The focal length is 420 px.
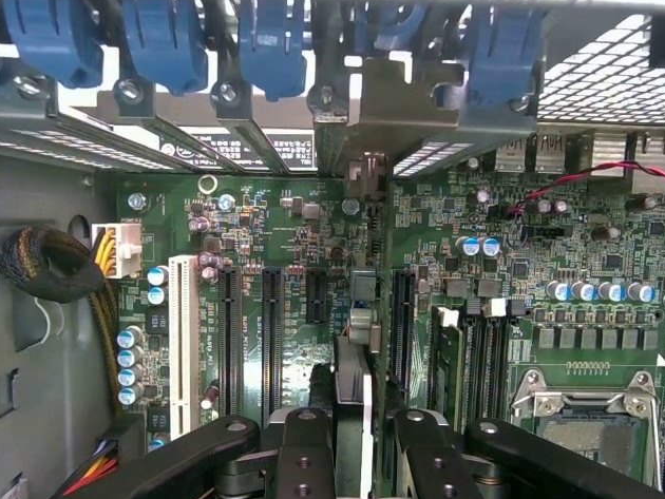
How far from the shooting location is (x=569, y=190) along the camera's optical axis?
197 mm

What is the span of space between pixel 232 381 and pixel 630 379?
0.198m

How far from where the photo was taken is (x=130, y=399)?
0.194 metres

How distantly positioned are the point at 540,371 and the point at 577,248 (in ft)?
0.208

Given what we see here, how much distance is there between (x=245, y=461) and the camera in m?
0.090

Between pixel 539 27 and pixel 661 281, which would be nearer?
pixel 539 27

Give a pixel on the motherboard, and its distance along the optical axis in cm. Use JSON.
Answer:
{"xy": [501, 261], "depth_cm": 20.0}

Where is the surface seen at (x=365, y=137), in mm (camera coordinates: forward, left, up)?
(100, -8, 27)

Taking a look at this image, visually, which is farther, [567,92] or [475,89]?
[567,92]

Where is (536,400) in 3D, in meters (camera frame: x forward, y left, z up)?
(0.203, -0.101, -0.074)

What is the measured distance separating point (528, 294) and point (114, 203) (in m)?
0.204

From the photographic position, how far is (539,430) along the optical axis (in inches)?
8.05

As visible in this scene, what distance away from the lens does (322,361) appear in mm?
202

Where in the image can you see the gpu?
(353, 379)

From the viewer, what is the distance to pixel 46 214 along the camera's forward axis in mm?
158

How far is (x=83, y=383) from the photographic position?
0.182 metres

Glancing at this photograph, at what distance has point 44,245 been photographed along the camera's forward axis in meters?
0.144

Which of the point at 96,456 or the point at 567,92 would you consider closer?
the point at 567,92

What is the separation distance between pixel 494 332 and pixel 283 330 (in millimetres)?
102
